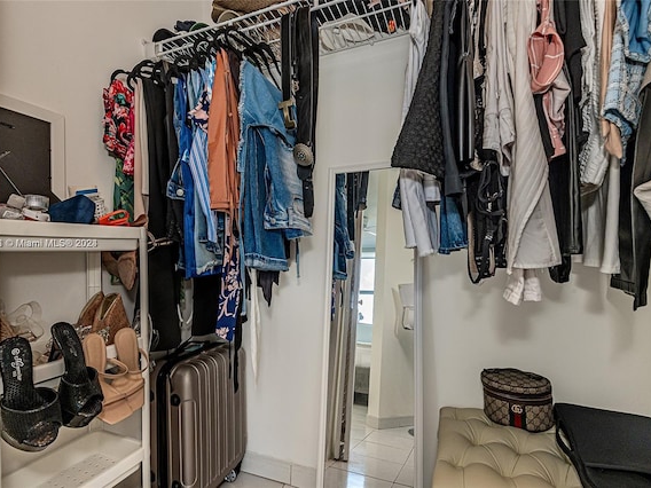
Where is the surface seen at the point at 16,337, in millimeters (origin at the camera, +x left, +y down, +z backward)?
(828, 250, -983)

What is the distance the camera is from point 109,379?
1148mm

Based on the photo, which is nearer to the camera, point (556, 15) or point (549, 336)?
point (556, 15)

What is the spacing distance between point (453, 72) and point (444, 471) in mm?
1163

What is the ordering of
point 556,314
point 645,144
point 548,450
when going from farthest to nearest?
point 556,314 > point 548,450 > point 645,144

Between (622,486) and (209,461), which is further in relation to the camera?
(209,461)

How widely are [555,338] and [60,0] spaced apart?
7.33ft

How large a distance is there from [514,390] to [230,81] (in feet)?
4.97

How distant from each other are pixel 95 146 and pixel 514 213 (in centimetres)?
152

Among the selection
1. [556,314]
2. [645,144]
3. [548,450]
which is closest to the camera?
[645,144]

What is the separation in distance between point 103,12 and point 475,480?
213 centimetres

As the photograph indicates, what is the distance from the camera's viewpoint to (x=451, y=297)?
1.60 meters

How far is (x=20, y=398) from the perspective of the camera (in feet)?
3.05

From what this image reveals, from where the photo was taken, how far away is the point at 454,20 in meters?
1.04

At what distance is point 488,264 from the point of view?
41.1 inches

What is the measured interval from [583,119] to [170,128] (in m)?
1.36

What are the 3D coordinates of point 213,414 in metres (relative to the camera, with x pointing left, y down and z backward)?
(0.48, 0.74, -1.60)

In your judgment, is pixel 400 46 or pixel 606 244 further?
pixel 400 46

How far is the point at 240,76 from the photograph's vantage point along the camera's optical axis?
4.52 ft

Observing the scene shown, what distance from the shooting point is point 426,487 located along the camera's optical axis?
162 cm

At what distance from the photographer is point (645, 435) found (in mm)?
1186

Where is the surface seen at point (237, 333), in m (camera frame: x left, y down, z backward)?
(0.39, 0.39, -1.63)

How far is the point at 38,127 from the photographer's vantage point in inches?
49.5
